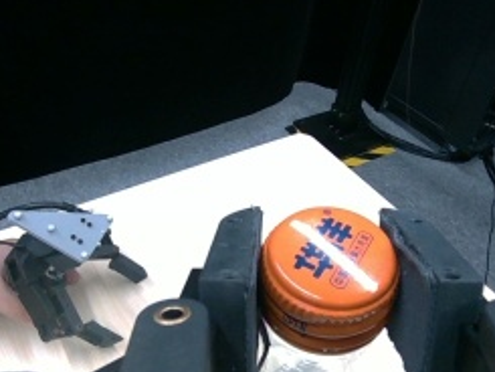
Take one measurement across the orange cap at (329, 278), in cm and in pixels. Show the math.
Physical span ≈ 3.0 cm
Edges: (329, 207), (329, 350)
Span in the image = 350 - 207 = 143 px
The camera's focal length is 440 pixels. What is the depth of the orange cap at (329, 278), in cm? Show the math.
Depth = focal length * physical span / span in the image = 440 * 3.0 / 143 = 9.2 cm
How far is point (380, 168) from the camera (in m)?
1.74
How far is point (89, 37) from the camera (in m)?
1.08
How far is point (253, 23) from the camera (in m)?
1.36
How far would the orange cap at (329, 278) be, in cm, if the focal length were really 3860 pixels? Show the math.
Depth = focal length * physical span / span in the image = 3860 * 3.0 / 143 = 81.0 cm
